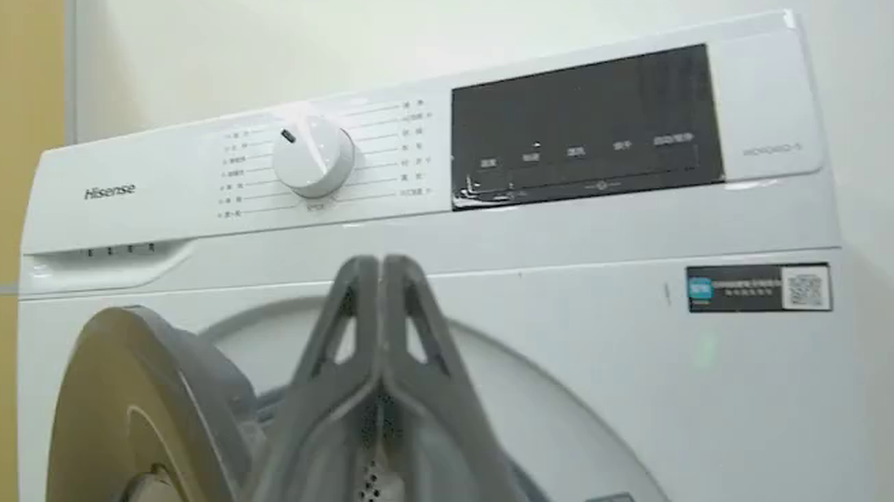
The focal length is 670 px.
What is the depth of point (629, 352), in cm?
36.6
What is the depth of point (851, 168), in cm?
71.1
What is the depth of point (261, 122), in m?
0.494
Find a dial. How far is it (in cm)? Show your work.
Pixel: (311, 157)
Endpoints: (295, 191), (330, 121)
Size in pixels = sqrt((330 - 295)^2 + (191 - 121)^2) = 78 px
Physical size ≈ 5.3 cm
Distance from the camera = focal length * physical size / size in pixels = 670 * 5.3 / 78 = 45.5 cm
